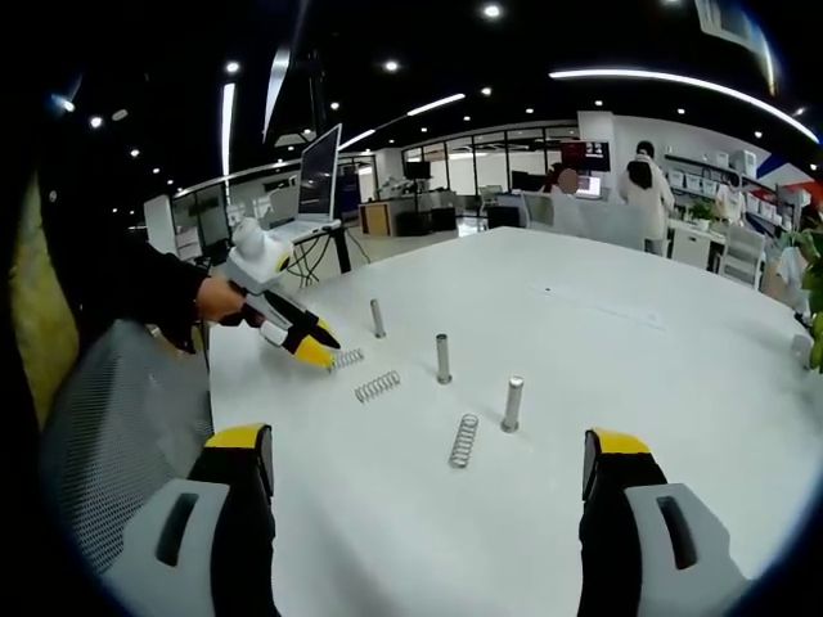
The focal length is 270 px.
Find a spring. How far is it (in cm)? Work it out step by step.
Location: (390, 379)
Edge pixels: (357, 397), (399, 376)
Apparent span = sqrt((399 - 357)^2 + (397 - 376)^2) = 47 px
True span: about 5.4 cm
Distance from the camera = focal length * true span / apparent span = 270 * 5.4 / 47 = 31.0 cm
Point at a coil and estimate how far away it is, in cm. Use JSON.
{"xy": [352, 356], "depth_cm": 36.1}
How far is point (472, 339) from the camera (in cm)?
37.1
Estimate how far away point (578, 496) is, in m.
0.15
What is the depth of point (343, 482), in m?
0.19
